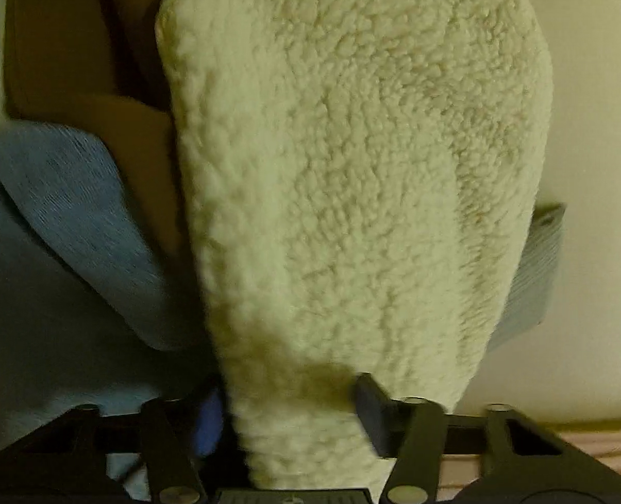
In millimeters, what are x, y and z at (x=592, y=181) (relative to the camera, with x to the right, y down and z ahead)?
(728, -206, 786)

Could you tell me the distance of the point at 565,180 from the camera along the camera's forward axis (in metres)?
0.81

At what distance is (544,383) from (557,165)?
1.03 metres

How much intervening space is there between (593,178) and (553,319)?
55.2 centimetres

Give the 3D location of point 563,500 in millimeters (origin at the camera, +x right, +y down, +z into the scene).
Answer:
(44, 40, 44)

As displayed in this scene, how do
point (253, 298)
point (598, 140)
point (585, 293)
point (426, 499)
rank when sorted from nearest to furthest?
1. point (426, 499)
2. point (253, 298)
3. point (598, 140)
4. point (585, 293)

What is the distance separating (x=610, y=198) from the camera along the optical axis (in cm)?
79.7

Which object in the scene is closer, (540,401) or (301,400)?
(301,400)

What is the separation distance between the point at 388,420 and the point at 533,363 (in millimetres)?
1525

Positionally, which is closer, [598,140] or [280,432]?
[280,432]

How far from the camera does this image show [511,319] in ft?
2.98

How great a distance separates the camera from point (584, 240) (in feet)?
2.96

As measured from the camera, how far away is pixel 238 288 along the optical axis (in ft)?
0.35

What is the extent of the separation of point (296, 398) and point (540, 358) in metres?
1.50

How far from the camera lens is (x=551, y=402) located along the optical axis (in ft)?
4.70

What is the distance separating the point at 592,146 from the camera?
0.73 m

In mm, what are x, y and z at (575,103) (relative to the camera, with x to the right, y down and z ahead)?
(606, -361, 679)

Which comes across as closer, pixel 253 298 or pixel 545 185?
pixel 253 298

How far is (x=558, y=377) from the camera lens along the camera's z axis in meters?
1.31

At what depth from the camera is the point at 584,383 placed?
1297 mm

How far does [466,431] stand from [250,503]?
53 millimetres

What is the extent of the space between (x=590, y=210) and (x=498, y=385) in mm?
901

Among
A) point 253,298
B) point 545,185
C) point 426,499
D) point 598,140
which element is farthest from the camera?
point 545,185
